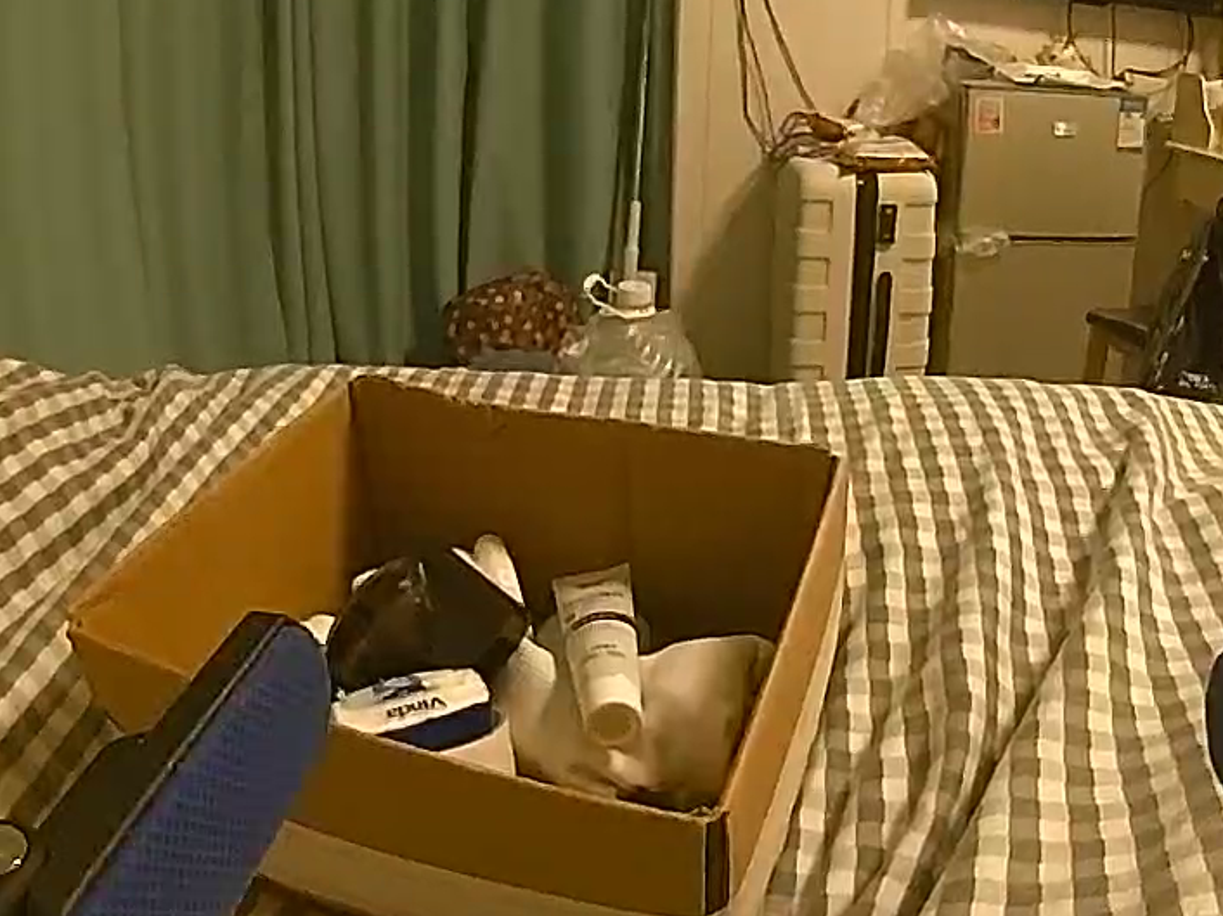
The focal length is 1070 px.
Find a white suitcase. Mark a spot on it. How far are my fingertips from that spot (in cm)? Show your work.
Where the fingertips would meet: at (779, 613), depth: about 12.9 cm
White suitcase: at (854, 239), depth: about 194.6 cm
Ahead = object depth - fingertip depth = 194.6 - 12.9 = 181.7 cm
Right of the fingertips: about 15.2 cm
Down from the fingertips: about -18.2 cm
Total distance = sqrt(ahead^2 + right^2 + down^2) = sqrt(181.7^2 + 15.2^2 + (-18.2)^2) = 183.2 cm
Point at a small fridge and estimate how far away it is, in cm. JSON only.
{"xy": [1047, 168], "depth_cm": 200.4}
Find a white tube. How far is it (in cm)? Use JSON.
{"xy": [595, 606], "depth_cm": 38.1}
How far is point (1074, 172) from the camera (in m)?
2.016
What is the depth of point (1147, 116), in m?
2.039
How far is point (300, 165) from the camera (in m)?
2.170
